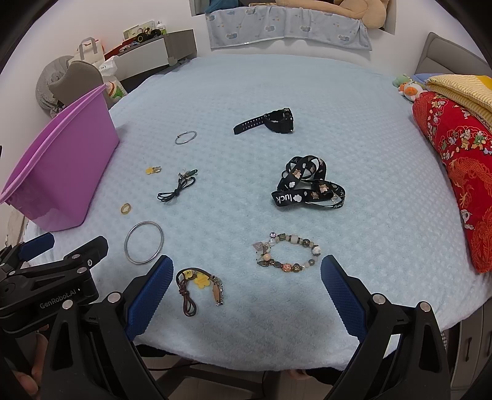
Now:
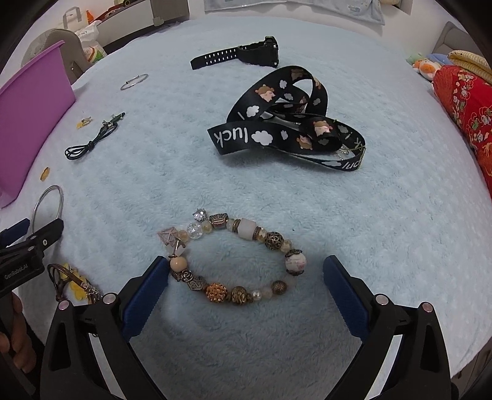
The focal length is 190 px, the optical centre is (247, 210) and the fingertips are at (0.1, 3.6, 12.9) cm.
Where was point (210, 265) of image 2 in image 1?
[281, 255]
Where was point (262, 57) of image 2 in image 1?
[284, 127]
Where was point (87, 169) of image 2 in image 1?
[182, 210]
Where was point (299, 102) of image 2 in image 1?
[312, 172]
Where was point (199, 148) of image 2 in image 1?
[262, 201]
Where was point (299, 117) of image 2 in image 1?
[311, 180]
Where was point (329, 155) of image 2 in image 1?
[327, 200]
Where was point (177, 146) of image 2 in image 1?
[249, 199]
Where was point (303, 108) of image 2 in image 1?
[313, 174]
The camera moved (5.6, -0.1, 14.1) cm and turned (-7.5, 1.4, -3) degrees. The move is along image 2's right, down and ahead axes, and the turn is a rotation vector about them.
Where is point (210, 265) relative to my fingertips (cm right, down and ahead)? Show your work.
In image 1: (281, 255)
Lens distortion: small
Corrected for the turn = (281, 255) rotated by (7.5, -1.4, 3) degrees = (274, 231)
Disparity in x = 274 − 210 = 64 px
Pixels from centre = 274 − 247 = 27 px
Depth = (focal length × move right − pixels from centre × move ahead) ÷ disparity = (190 × 5.6 − 27 × 14.1) ÷ 64 = (1064 − 380.7) ÷ 64 = 683.3 ÷ 64 = 10.7 cm
Right of the camera = (x − centre x) × depth ÷ focal length = (210 − 247) × 10.7 ÷ 190 = -2.1 cm
Down from the camera = (y − centre y) × depth ÷ focal length = (265 − 210) × 10.7 ÷ 190 = 3.1 cm
Offset = (right, down, depth) − fingertips = (-2.1, 3.1, 10.7) − (0.1, 3.6, 12.9) = (-2.2, -0.5, -2.2) cm
Between the fingers? maybe
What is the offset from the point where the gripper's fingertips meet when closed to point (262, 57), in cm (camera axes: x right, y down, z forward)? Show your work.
In image 1: (284, 127)
Lens distortion: too large to triangulate
Estimated depth ≈ 20.1 cm
Right of the camera ≈ 2.2 cm
Down from the camera ≈ -21.4 cm
Offset = (right, down, depth) − fingertips = (2.2, -21.4, 20.1) − (0.1, 3.6, 12.9) = (2.1, -25.0, 7.2) cm
Between the fingers? no
